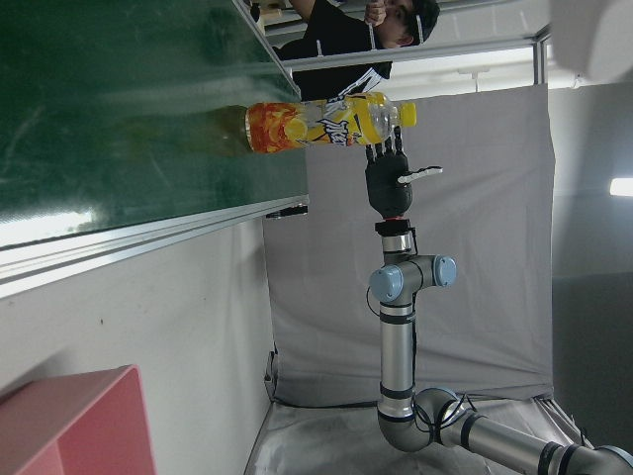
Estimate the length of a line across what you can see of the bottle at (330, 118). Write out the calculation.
Real size ≈ 5.7 cm
Edge pixels: (329, 99), (333, 143)
Size in pixels = √((333 - 329)² + (143 - 99)²) = 44 px
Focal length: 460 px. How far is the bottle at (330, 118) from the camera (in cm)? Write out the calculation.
Depth = focal length · real size / size in pixels = 460 · 5.7 / 44 = 59.6 cm
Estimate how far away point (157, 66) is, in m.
0.322
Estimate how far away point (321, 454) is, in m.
1.252
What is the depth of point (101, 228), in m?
0.240
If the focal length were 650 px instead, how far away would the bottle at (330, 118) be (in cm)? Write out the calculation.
Depth = focal length · real size / size in pixels = 650 · 5.7 / 44 = 84.2 cm
